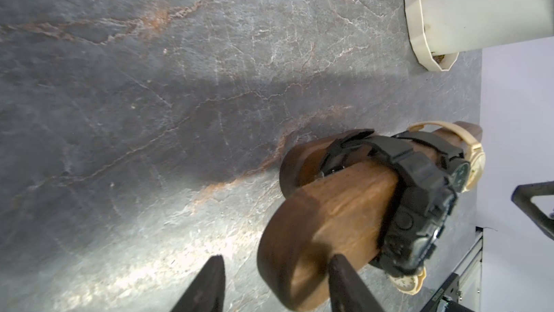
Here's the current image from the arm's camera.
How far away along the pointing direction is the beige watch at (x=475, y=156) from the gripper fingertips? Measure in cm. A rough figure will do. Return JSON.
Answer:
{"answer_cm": 9}
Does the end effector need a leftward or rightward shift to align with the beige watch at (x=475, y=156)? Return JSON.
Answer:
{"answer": "right"}
